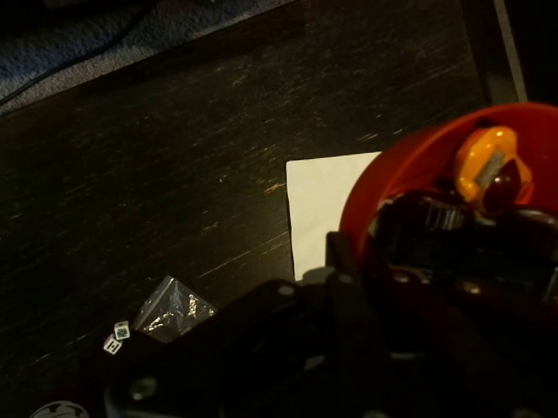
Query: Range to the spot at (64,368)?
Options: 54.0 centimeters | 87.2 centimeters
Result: 54.0 centimeters
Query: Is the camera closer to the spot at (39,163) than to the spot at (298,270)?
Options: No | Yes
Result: Yes
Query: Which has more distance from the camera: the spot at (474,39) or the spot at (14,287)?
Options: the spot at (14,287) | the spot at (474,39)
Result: the spot at (474,39)
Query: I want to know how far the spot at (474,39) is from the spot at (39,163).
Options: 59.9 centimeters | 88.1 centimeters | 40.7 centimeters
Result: 59.9 centimeters
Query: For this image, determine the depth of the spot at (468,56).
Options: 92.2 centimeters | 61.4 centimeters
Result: 61.4 centimeters
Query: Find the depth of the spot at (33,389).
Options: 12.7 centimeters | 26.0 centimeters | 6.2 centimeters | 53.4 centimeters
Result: 53.4 centimeters
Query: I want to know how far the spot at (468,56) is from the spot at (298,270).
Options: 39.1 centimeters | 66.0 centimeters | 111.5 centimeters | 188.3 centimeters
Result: 39.1 centimeters
